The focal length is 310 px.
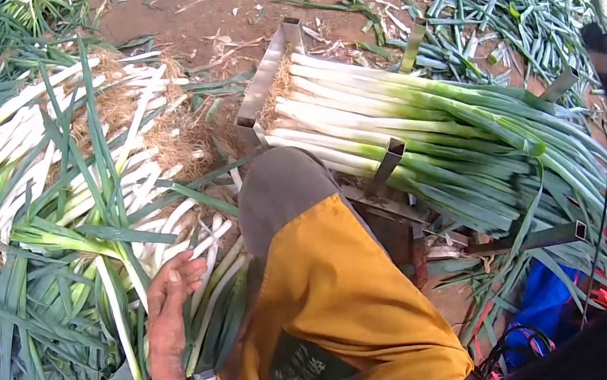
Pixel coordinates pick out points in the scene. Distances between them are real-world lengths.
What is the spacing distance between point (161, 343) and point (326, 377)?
23.1cm

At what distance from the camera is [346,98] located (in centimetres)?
67.3

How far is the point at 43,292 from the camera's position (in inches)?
21.79

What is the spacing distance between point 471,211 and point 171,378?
613 millimetres

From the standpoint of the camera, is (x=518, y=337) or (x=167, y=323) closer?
(x=167, y=323)

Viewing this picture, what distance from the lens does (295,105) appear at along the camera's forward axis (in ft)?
2.20

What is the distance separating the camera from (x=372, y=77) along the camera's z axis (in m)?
0.65

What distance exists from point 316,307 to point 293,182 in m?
0.16

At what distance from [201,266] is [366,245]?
250mm

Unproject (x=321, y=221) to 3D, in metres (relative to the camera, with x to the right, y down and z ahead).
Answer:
(0.021, 0.037, 0.371)

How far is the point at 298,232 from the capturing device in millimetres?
366

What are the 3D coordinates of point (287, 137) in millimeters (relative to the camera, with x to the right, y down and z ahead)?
(-32, -112, 649)

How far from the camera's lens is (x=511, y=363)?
0.64 m

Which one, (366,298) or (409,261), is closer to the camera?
(366,298)

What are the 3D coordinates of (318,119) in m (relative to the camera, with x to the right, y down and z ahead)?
(0.033, -0.152, 0.654)

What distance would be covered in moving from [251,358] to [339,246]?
274 mm

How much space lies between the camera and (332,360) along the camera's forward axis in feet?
1.26

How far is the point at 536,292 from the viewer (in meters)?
0.69

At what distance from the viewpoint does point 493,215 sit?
54.5cm

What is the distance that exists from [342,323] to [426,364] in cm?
12.9

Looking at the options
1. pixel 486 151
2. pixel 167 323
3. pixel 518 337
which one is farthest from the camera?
pixel 518 337

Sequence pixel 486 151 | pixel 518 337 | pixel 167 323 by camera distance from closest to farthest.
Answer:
pixel 167 323 < pixel 486 151 < pixel 518 337

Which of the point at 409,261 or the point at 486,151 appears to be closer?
the point at 486,151
